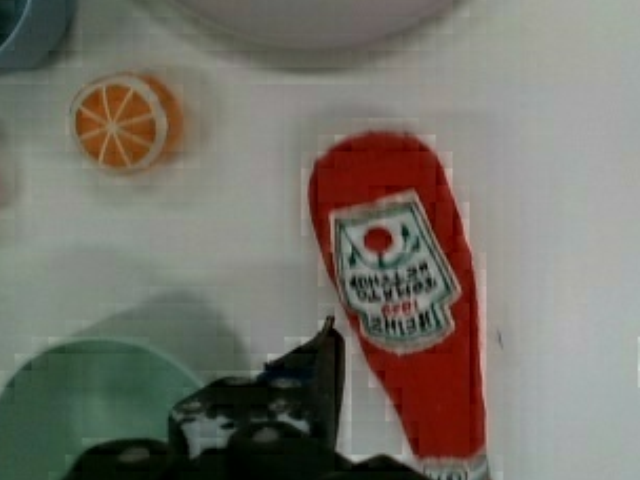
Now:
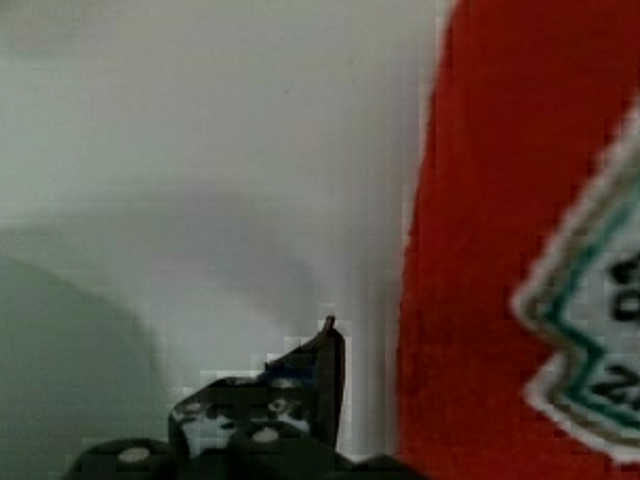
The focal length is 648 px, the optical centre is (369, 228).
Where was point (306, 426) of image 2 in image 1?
on the gripper
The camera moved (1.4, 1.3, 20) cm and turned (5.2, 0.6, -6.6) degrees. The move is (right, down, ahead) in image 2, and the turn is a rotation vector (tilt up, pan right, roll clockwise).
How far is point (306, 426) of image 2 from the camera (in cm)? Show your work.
Same point in image 1: it moves with the camera, so can't triangulate
Estimated depth ≈ 10.9 cm
